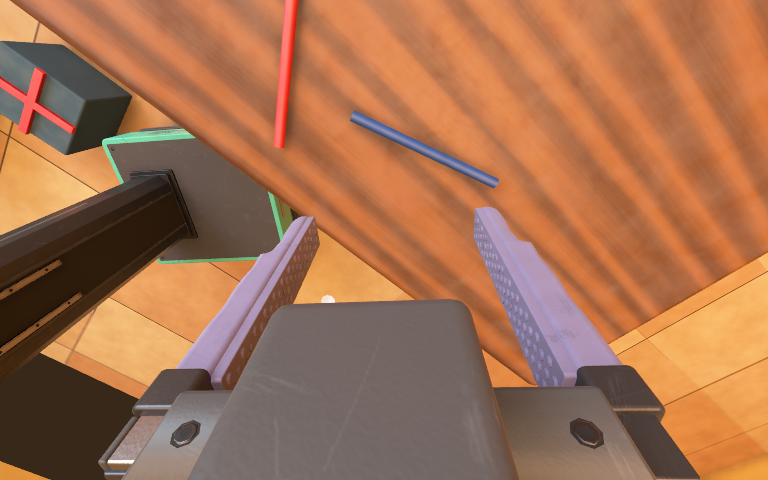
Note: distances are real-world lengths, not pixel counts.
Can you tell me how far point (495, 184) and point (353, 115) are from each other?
6.94 inches

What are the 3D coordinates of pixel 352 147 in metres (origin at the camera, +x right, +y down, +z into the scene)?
(-0.036, -0.106, 0.370)

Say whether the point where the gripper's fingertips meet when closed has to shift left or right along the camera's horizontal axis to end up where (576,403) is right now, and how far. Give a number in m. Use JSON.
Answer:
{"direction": "right", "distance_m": 0.028}

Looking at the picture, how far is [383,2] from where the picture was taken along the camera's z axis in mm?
304

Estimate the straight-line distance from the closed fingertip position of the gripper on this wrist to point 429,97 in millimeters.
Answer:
229

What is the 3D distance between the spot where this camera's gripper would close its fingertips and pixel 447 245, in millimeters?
268

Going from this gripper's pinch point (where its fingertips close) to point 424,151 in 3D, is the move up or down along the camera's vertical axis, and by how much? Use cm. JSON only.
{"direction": "up", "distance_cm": 9.1}

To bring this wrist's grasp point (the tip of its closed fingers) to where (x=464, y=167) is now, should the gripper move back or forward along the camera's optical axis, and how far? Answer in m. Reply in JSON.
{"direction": "forward", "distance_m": 0.195}

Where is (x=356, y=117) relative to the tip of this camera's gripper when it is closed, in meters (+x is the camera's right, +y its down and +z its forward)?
(-0.035, -0.123, 0.175)

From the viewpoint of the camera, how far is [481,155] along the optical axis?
0.367 m

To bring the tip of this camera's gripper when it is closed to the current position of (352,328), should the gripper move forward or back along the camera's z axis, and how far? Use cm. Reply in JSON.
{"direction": "back", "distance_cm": 12.3}

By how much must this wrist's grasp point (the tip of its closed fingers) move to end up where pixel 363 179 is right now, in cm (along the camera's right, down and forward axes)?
(-3.0, -6.5, 21.9)

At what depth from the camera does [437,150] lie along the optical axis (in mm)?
360

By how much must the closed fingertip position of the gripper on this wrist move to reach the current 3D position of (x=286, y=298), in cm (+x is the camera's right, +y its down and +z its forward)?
(-4.3, 2.9, -4.5)

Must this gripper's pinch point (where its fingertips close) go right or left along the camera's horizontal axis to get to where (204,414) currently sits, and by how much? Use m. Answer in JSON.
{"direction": "left", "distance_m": 0.039}

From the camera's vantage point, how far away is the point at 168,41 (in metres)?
0.328

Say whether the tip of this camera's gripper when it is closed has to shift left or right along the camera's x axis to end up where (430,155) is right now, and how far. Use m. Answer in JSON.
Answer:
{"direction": "right", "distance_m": 0.046}

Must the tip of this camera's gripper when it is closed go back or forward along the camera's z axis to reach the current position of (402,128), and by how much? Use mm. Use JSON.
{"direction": "forward", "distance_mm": 189}
